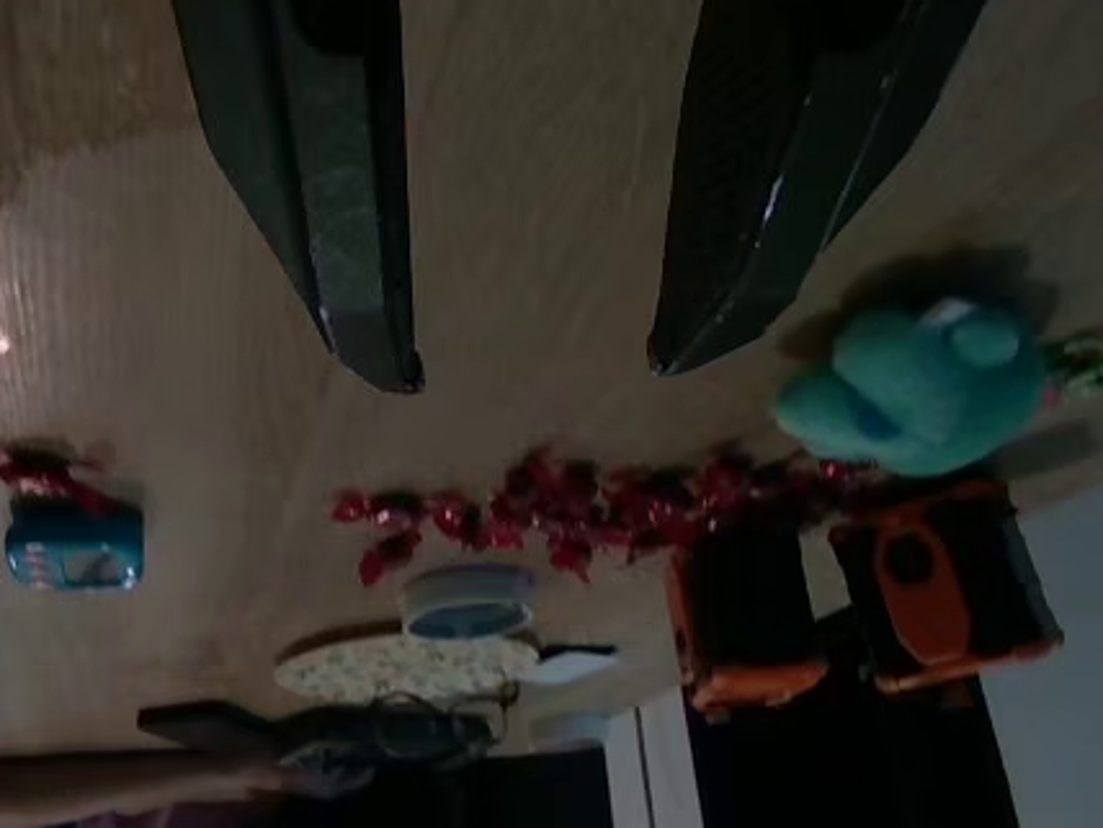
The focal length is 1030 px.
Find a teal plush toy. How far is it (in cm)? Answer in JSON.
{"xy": [918, 395], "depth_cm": 33.7}
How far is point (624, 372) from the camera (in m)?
0.381
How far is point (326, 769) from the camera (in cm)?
95.5
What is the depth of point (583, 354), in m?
0.366
